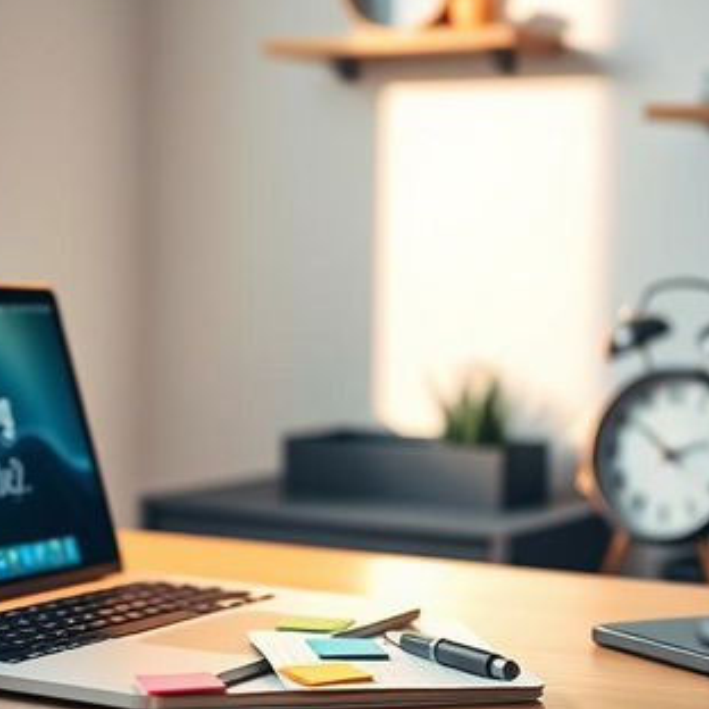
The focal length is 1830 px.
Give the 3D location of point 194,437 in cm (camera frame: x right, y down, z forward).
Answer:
(-28, 15, 322)

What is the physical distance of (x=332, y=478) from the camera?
109 inches

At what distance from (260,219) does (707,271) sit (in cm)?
79

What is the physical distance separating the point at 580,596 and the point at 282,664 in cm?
47

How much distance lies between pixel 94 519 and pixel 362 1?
158 centimetres

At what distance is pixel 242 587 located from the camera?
153 cm

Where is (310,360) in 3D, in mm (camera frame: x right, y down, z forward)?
(-76, 10, 3141)

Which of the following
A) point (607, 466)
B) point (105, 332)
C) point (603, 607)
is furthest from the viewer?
point (105, 332)

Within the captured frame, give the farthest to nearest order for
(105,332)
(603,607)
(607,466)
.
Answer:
(105,332)
(607,466)
(603,607)

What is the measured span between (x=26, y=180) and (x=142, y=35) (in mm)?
458

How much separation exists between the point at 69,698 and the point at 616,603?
1.94 ft

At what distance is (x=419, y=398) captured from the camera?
304 centimetres

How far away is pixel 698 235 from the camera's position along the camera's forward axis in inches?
111

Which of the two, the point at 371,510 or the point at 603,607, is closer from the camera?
the point at 603,607

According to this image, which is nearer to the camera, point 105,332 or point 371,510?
point 371,510

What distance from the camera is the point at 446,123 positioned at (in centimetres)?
302

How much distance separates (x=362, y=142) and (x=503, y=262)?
33cm

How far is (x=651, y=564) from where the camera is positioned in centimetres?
280

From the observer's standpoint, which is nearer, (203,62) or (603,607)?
(603,607)

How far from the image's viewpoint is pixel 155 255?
10.6ft

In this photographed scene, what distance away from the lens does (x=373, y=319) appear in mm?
3087

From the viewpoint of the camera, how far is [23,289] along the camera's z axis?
1.61m

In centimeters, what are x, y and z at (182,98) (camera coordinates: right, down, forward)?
(-30, -45, 322)
